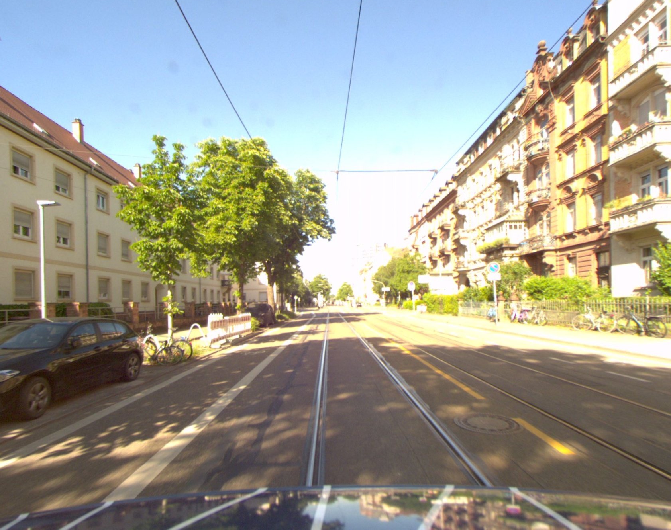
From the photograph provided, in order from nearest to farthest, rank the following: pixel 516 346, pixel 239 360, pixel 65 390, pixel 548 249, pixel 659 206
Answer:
pixel 65 390, pixel 239 360, pixel 516 346, pixel 659 206, pixel 548 249

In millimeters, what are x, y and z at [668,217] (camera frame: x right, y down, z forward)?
(15928, -2207, 18141)

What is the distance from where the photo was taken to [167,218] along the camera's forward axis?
426 inches

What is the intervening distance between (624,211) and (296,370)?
20.5 meters

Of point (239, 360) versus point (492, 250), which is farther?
point (492, 250)

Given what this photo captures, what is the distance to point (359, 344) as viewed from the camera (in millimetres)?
13253

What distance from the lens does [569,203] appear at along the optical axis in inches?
1048

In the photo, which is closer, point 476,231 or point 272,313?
point 272,313

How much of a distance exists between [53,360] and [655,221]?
23866 mm

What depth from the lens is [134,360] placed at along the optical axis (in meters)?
7.91

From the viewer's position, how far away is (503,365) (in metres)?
8.47

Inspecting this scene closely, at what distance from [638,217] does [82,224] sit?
31.1 meters

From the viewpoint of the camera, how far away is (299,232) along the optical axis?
31854 mm

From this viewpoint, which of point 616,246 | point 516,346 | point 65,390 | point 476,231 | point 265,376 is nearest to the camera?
point 65,390

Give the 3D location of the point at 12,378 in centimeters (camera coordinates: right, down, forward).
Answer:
(-451, 159, 481)

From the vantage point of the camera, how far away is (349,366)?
8.73m

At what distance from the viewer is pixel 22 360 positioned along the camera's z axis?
5265 mm

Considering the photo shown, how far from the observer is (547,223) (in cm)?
2920

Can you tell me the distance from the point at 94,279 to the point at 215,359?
1648cm

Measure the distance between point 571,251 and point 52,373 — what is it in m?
29.2

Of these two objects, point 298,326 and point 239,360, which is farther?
point 298,326

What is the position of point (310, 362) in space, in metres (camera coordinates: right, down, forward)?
(-0.72, 2.75, 9.95)

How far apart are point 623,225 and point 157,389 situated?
23.5 meters
